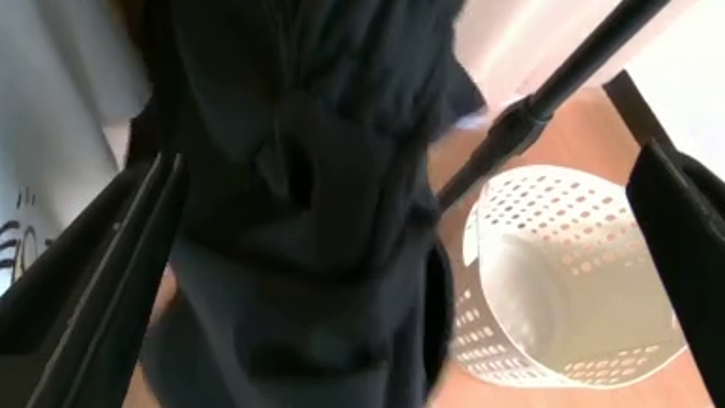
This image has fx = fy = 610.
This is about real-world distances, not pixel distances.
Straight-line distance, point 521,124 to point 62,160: 13.1 inches.
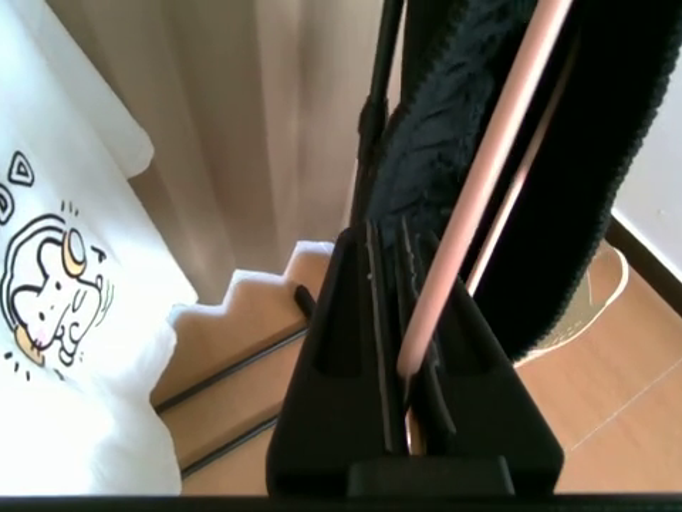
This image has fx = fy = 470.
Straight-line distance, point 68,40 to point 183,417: 35.5 inches.
